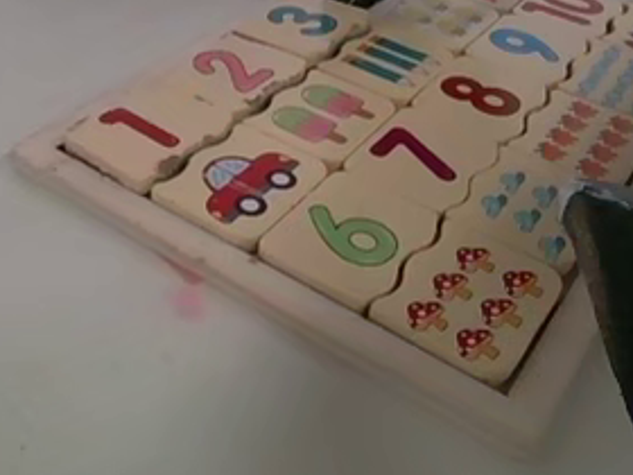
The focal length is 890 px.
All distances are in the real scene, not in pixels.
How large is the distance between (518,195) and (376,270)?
0.152 ft

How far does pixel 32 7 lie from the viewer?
0.833ft

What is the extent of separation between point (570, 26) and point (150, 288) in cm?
17.2

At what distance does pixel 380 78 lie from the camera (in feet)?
0.804

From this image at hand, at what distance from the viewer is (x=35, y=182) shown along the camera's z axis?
0.196 meters

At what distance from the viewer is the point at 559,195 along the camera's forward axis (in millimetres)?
216

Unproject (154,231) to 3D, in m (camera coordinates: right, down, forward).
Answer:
(-0.035, -0.001, 0.189)

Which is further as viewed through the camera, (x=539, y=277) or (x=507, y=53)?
(x=507, y=53)

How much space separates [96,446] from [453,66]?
15.3 cm

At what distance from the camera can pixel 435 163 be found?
0.714 ft

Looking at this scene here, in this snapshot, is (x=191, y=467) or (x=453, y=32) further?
(x=453, y=32)

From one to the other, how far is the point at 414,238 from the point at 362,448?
5.3 centimetres

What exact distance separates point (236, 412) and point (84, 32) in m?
0.136

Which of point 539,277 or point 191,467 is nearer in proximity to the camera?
point 191,467

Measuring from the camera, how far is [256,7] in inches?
10.71

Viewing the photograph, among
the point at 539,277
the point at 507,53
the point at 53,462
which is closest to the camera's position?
the point at 53,462

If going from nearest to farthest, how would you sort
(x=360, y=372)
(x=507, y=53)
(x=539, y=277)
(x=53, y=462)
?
(x=53, y=462) < (x=360, y=372) < (x=539, y=277) < (x=507, y=53)

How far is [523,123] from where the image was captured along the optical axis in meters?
0.237

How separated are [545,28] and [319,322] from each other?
0.149 meters

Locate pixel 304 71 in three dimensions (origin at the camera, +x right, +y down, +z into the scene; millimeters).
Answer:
(-3, -45, 241)

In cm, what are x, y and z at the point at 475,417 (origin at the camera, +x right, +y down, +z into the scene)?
(2.7, 3.1, 16.7)

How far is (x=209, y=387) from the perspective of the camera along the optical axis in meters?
0.163

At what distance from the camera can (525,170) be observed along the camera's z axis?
22.1cm
